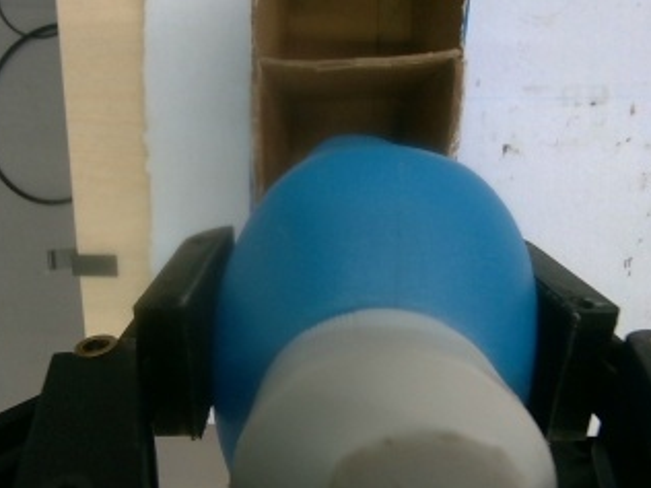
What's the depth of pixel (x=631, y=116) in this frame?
Approx. 14.5 in
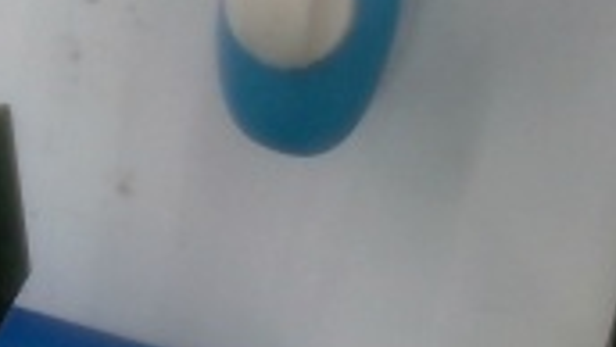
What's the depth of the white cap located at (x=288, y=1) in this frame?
Approx. 7.5 in
